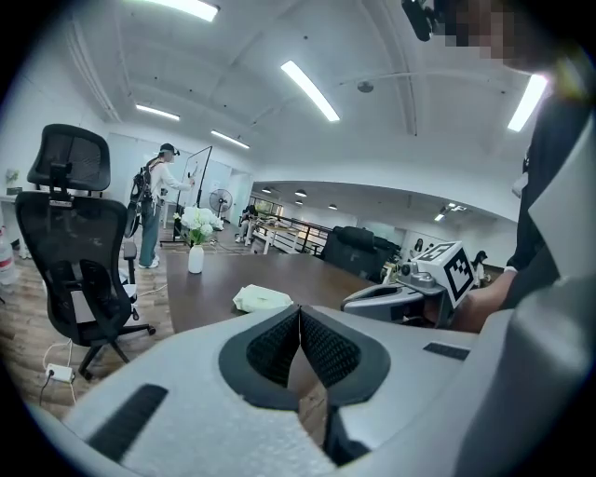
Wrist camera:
### What's the range from the camera to the spot at pixel x=418, y=207? In metres, please.
3.26 meters

### I want to know how far the spot at pixel x=186, y=151 is from the camera. In metres, please.
3.34 meters

### Report the point-to-point distance between the spot at pixel x=396, y=265 and the spot at pixel x=418, y=207. In metres, please.
2.32 meters

### Depth of the spot at pixel x=354, y=169 from the viewer? In metres, please.
2.85 meters

### Please estimate how far the spot at pixel x=354, y=169 lies from the spot at pixel x=413, y=265. In metres, please.
3.28 meters

